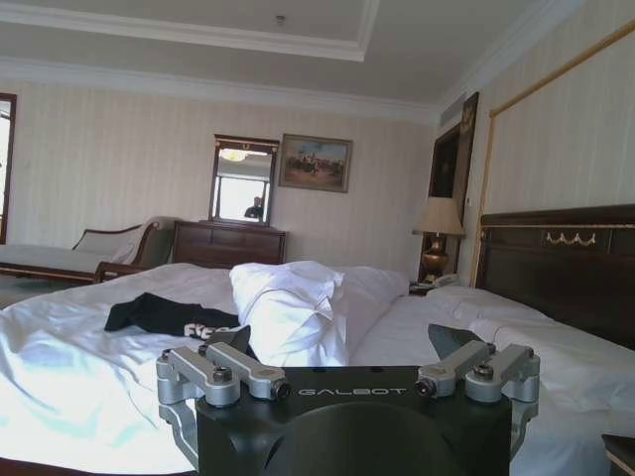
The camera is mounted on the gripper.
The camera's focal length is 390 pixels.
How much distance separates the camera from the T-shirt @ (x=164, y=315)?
Around 1205 mm.
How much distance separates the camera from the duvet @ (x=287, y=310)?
Around 918 mm.
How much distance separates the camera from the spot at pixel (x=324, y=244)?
Around 4471 mm.
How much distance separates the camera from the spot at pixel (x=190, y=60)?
Around 3840 mm.
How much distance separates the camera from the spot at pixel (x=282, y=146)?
Around 4406 mm.
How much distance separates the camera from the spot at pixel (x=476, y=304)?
Around 1936 mm.
